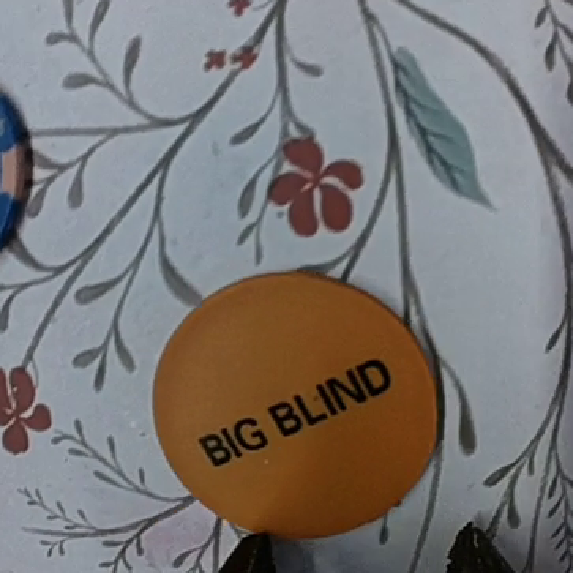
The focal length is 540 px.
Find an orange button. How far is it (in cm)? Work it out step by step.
Location: (295, 396)
Endpoints: (155, 405), (436, 405)
Span in the image = 436 - 155 = 281 px
Physical span ≈ 4.8 cm
Depth = focal length · physical span / span in the image = 540 · 4.8 / 281 = 9.2 cm
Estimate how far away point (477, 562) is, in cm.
8.2
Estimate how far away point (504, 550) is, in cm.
9.5
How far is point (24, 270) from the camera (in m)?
0.087
